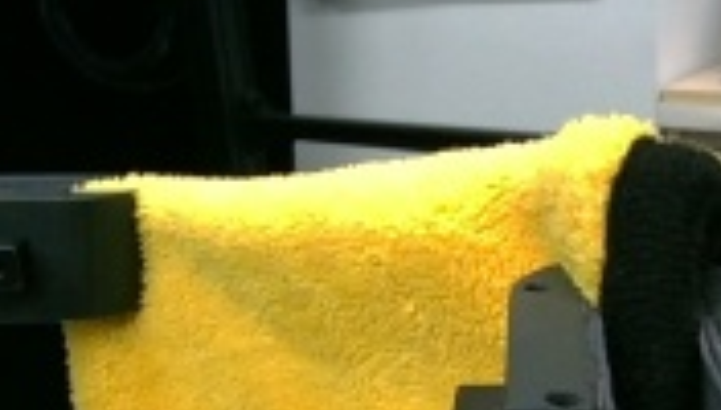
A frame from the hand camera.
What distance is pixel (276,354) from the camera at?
Approximately 16.5 cm
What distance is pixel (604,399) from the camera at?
Approximately 7.1 cm
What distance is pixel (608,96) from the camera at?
Approximately 149.6 cm
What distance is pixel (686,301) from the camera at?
Approximately 8.3 cm
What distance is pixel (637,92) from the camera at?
Approximately 146.1 cm
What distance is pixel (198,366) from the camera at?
Approximately 17.5 cm
